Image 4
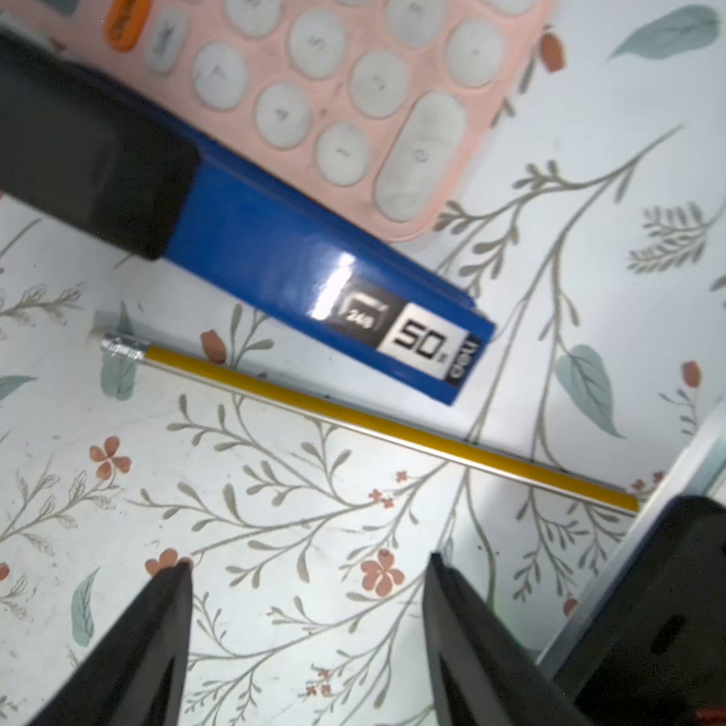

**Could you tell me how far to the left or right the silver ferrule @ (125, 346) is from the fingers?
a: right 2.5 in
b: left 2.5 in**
b

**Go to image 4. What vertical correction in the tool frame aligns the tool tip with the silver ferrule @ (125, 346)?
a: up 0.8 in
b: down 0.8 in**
a

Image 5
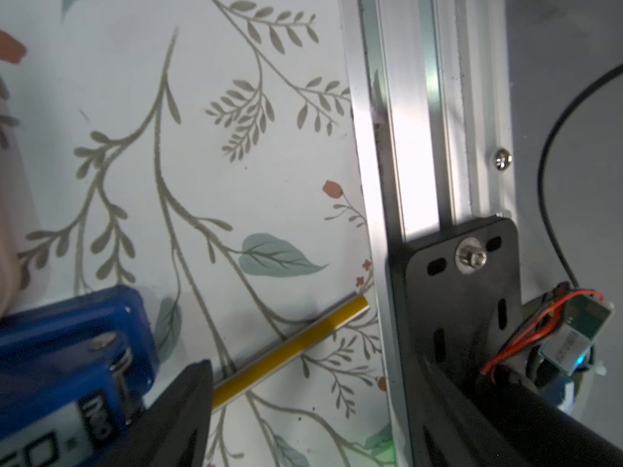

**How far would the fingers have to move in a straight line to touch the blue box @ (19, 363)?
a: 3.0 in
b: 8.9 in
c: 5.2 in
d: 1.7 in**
a

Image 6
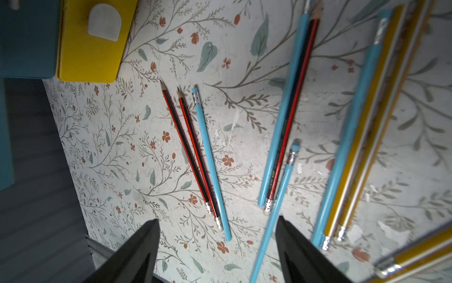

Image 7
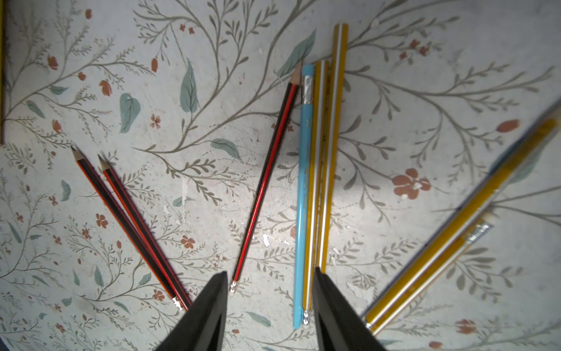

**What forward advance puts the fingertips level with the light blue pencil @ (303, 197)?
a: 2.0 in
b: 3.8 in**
a

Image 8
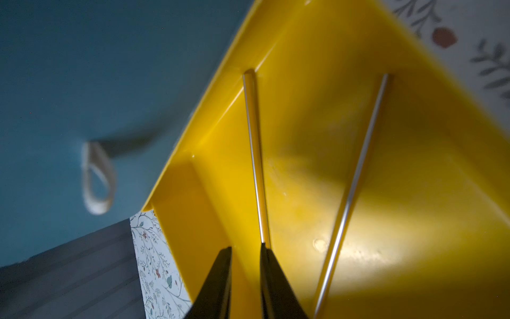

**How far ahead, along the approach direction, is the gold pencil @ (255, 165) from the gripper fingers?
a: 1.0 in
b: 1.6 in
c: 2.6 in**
c

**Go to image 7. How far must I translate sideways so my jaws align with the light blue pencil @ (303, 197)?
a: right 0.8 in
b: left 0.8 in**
a

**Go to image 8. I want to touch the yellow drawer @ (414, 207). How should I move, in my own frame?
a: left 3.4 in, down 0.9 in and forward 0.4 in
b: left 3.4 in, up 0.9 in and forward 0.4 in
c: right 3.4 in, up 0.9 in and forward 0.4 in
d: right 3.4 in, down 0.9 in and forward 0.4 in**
c

